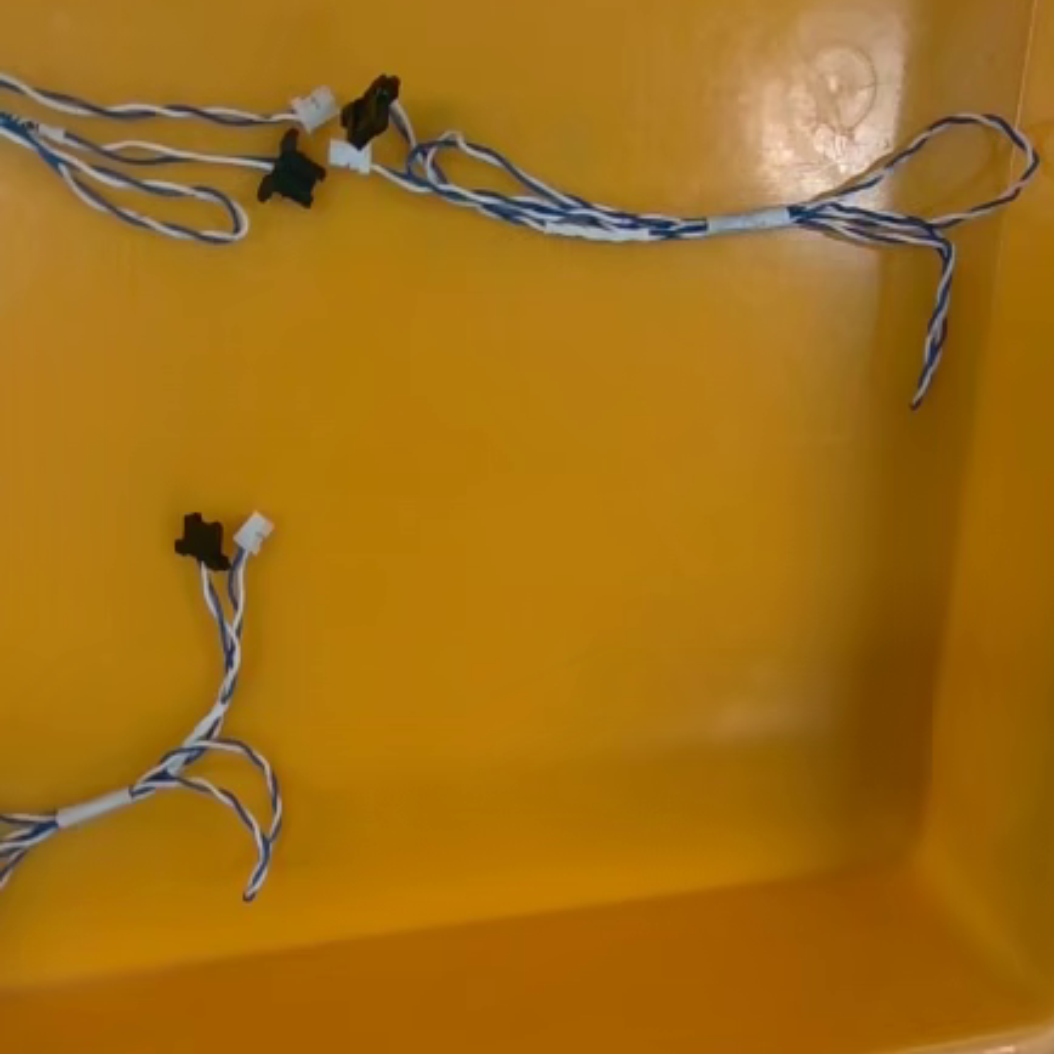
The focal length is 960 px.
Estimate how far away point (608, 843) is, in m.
0.272
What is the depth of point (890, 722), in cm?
27.7
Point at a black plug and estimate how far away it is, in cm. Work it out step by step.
Position in the image: (370, 112)
Endpoints: (348, 132), (400, 88)
Span in the image = √((400 - 348)² + (132 - 88)²) = 68 px
Physical span ≈ 1.3 cm
Depth = focal length × physical span / span in the image = 960 × 1.3 / 68 = 18.4 cm
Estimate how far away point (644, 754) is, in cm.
26.4
